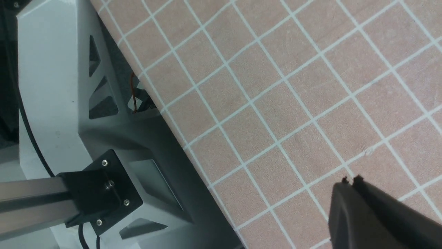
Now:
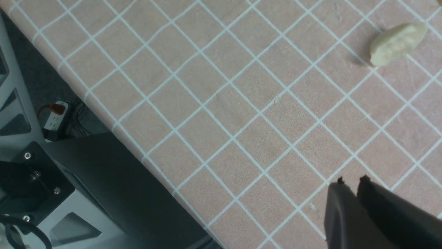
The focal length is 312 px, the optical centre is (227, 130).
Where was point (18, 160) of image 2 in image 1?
[96, 166]
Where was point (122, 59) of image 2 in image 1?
[199, 77]
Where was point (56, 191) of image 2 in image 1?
[125, 203]
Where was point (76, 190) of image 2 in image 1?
[144, 203]
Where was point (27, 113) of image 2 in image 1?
[114, 96]
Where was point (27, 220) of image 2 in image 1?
[99, 223]
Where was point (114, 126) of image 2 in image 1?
[185, 147]
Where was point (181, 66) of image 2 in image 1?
[260, 94]
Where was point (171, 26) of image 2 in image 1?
[256, 45]
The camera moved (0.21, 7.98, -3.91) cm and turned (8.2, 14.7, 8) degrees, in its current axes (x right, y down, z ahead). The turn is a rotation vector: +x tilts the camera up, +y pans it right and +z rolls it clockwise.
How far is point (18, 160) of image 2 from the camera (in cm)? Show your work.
Match in image 1: (96, 166)
Lens distortion: small
Without the rotation = (96, 166) rotated by (-8.2, -14.7, -8) degrees = (-8, 250)
Disparity in y = 250 - 160 = 90 px
Pixels from centre = 250 - 130 = 120 px
Depth = (focal length * move down - pixels from centre * move ahead) / disparity = (312 * 7.98 - 120 * (-3.91)) / 90 = (2489.76 - (-469.2)) / 90 = 2958.96 / 90 = 32.9 cm
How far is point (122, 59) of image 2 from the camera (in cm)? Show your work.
Match in image 1: (199, 77)
Lens distortion: small
Without the rotation = (199, 77) rotated by (-8.2, -14.7, -8) degrees = (111, 131)
Disparity in y = 131 - 59 = 72 px
Pixels from centre = 131 - 130 = 1 px
Depth = (focal length * move down - pixels from centre * move ahead) / disparity = (312 * 7.98 - 1 * (-3.91)) / 72 = (2489.76 - (-3.91)) / 72 = 2493.67 / 72 = 34.6 cm
